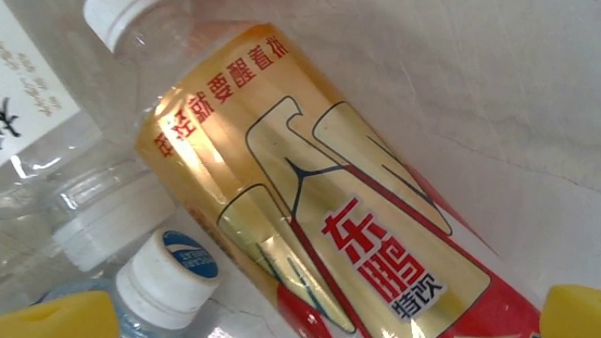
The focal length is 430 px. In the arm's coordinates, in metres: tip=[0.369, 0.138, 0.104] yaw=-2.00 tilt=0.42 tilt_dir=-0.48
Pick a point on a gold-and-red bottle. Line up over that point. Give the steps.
Gold-and-red bottle: pixel (336, 248)
Going straight down, the gripper lands at: (324, 274)
Gap right in the picture ≈ 0.003 m
Gap up in the picture ≈ 0.007 m
Picture right, in the arm's axes = (cos(yaw), sin(yaw)) = (cos(-2.00), sin(-2.00)) = (-0.416, -0.909)
Picture up, in the arm's axes = (-sin(yaw), cos(yaw)) = (0.909, -0.416)
Move = gap right × picture right + gap up × picture up = 0.003 × (-0.416, -0.909) + 0.007 × (0.909, -0.416) = (0.005, -0.006) m
Goal = tip + move = (0.369, 0.138) + (0.005, -0.006) = (0.374, 0.132) m
Length of the move = √(0.005² + (-0.006)²) = 0.008 m
Lined up already (within 0.02 m)? 0.008 < 0.02, so yes
